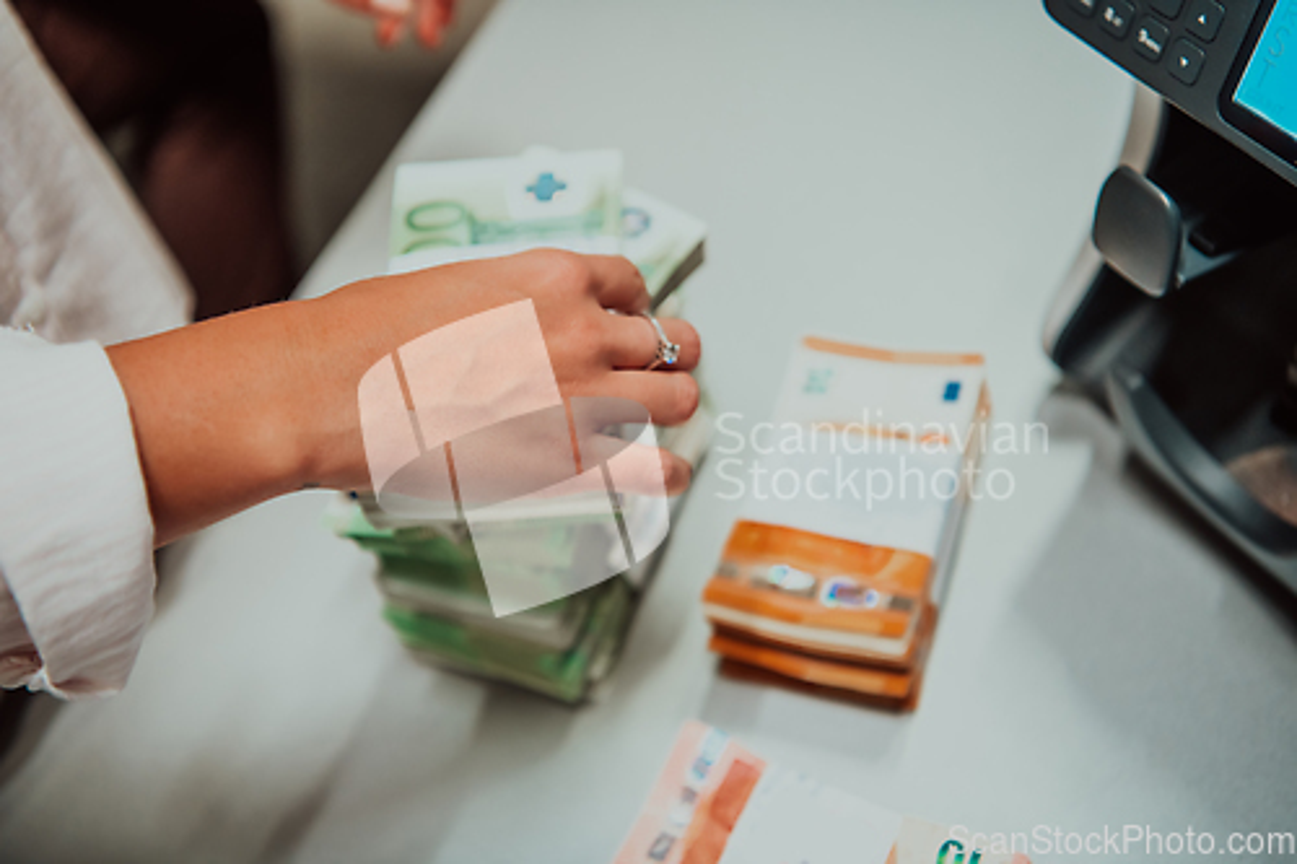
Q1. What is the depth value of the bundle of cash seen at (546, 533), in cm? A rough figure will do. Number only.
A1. 41

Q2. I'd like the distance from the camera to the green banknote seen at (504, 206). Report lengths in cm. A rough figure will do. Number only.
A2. 45

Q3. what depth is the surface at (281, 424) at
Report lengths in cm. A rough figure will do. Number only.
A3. 37

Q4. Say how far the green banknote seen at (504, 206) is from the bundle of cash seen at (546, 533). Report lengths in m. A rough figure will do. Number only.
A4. 0.11

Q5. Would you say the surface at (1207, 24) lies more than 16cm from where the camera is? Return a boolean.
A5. true

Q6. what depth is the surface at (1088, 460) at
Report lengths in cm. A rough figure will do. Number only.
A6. 47

